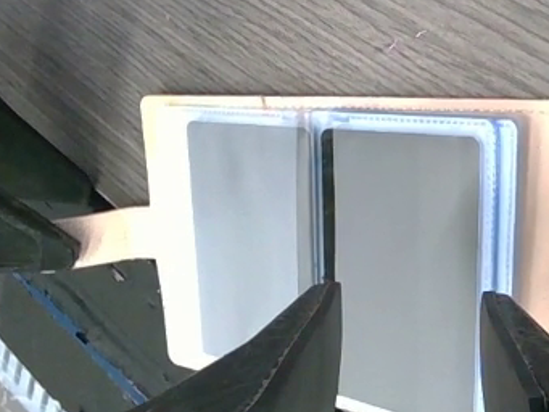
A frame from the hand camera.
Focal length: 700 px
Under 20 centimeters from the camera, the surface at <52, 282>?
No

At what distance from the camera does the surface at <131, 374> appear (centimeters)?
31.2 centimeters.

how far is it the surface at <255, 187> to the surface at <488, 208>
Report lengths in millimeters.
Best guess: 85 millimeters.

